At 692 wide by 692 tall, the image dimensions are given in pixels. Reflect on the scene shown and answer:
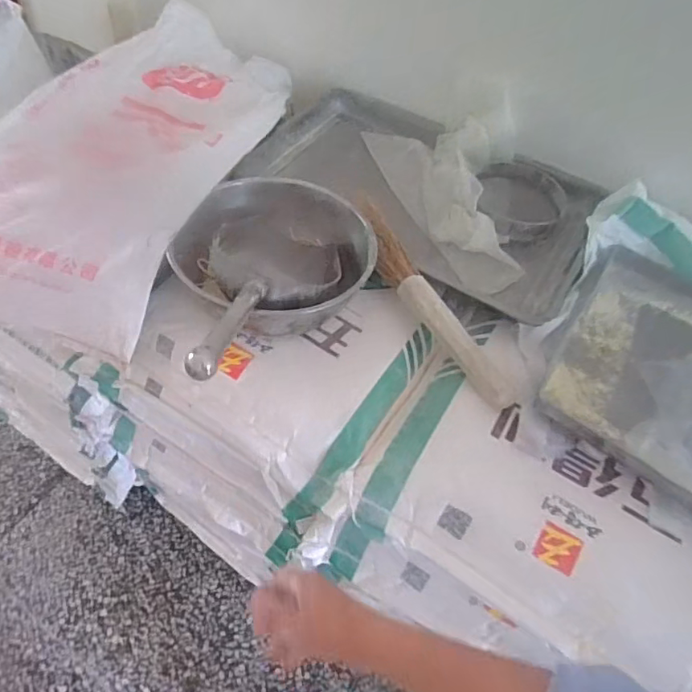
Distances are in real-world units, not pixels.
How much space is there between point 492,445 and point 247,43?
45.77 inches

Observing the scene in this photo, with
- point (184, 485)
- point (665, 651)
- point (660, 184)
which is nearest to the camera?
point (665, 651)

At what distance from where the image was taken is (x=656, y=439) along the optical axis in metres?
0.695

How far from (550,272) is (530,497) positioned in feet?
1.447

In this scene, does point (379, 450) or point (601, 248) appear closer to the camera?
point (379, 450)

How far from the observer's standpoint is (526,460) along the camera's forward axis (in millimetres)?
689

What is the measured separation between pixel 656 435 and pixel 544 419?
0.127m

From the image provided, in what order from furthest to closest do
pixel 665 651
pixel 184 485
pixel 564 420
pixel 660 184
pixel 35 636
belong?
1. pixel 660 184
2. pixel 35 636
3. pixel 184 485
4. pixel 564 420
5. pixel 665 651

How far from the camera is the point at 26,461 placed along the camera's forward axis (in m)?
1.470

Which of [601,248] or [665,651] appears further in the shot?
[601,248]

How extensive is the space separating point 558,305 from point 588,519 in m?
0.311

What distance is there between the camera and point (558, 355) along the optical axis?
2.575ft

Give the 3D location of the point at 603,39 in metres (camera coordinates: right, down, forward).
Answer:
(0.396, -0.477, 0.858)

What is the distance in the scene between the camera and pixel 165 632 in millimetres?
1263

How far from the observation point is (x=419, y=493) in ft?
2.211

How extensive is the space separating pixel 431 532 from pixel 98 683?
3.253ft

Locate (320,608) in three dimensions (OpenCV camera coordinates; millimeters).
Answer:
(-25, 238, 495)

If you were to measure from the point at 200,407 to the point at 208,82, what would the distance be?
674mm

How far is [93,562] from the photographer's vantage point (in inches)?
52.56

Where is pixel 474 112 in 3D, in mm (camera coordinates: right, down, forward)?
(239, -440, 1021)

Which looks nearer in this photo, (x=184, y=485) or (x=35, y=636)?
(x=184, y=485)

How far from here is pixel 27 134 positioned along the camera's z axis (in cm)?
88.4

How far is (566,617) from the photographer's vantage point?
63.0 centimetres
